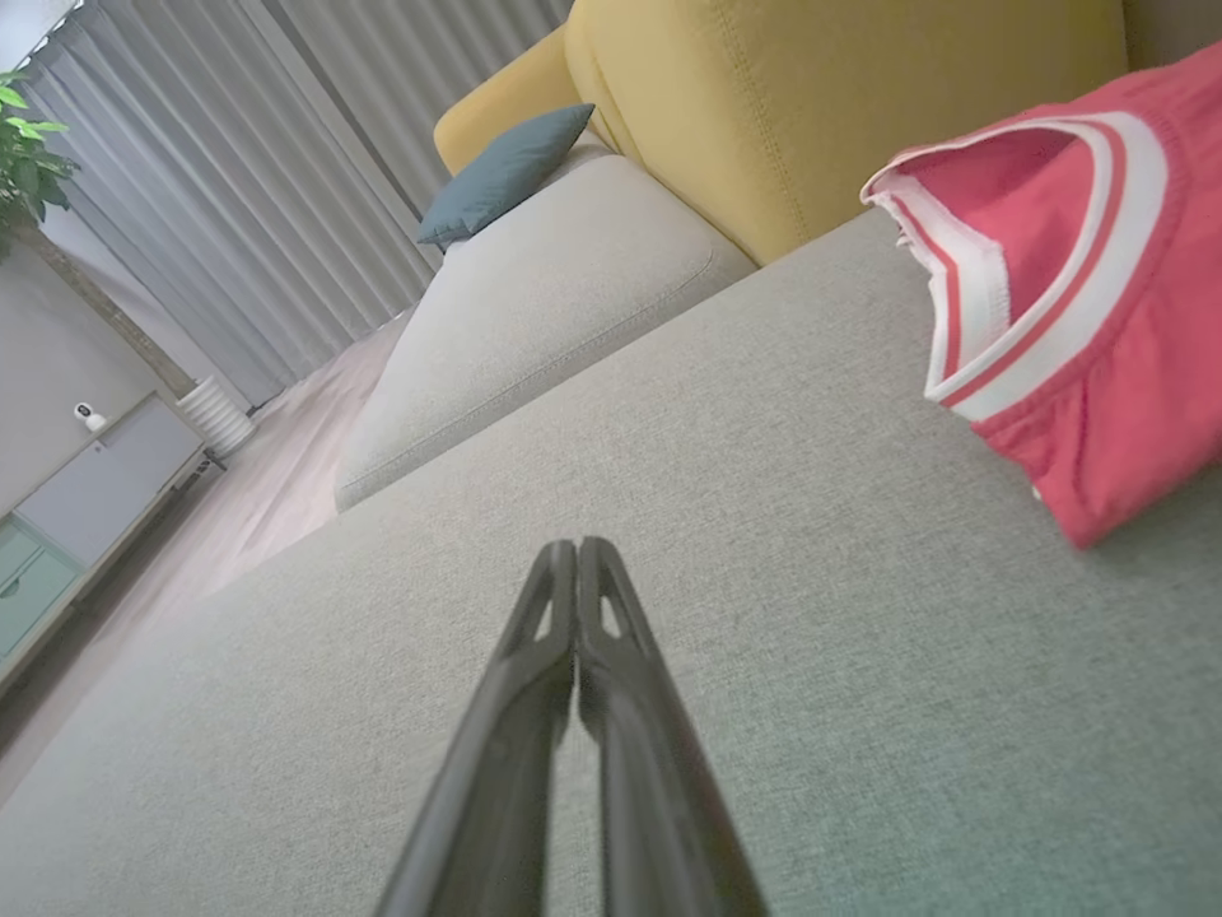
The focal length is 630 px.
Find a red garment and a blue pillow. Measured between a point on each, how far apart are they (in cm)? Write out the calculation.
Red garment: at (1143, 227), depth ≈ 16.7 cm
Blue pillow: at (521, 157), depth ≈ 161.7 cm
Gap in the image plane ≈ 88.1 cm
Depth gap = 161.7 - 16.7 = 145.0 cm
Distance = √(gap in the image plane² + depth gap²) = √(88.1² + 145.0²) = 169.7 cm
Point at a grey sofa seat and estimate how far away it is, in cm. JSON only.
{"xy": [1030, 727], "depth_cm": 15.3}
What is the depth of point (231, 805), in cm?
30.1
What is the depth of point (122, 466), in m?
2.60
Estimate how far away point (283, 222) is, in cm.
354.6
